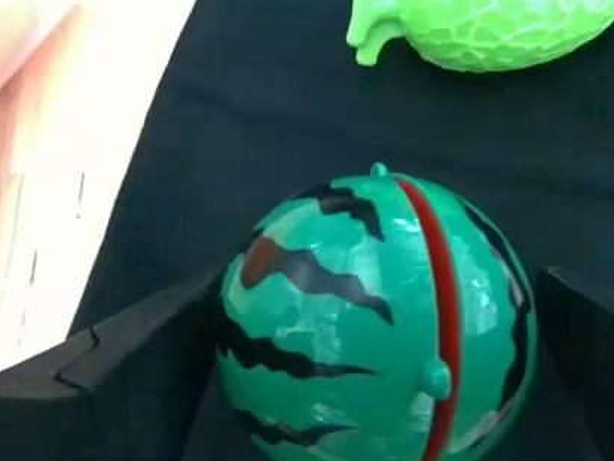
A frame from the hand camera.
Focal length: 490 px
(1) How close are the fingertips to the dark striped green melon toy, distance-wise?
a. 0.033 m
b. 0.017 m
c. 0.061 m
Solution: a. 0.033 m
